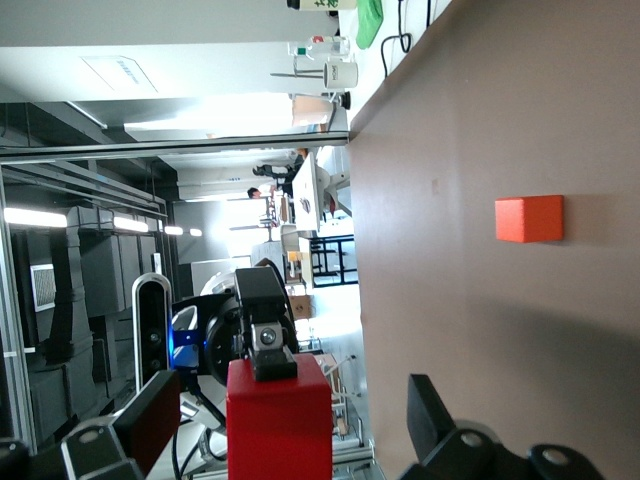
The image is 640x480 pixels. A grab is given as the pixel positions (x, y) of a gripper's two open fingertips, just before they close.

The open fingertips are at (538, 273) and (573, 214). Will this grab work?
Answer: No

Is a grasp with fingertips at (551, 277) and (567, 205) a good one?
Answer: No

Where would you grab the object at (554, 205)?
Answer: [[527, 250], [538, 181]]

